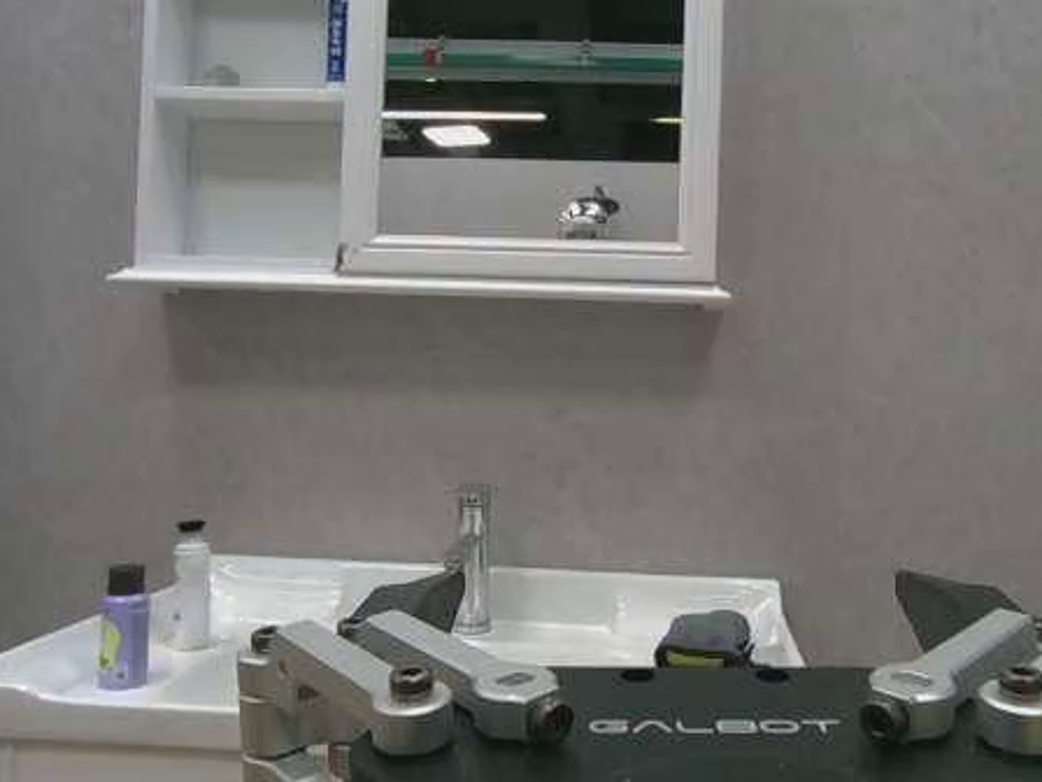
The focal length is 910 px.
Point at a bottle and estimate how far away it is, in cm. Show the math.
Location: (191, 552)
Opposite edges: (191, 520), (191, 648)
Size in the image = 648 - 520 = 128 px
Real size ≈ 14.8 cm
Depth = focal length × real size / size in the image = 910 × 14.8 / 128 = 105.2 cm
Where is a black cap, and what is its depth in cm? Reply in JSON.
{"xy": [124, 580], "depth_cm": 90.3}
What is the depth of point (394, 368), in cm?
125.1
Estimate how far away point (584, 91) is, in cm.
116.6
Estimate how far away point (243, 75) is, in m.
1.245
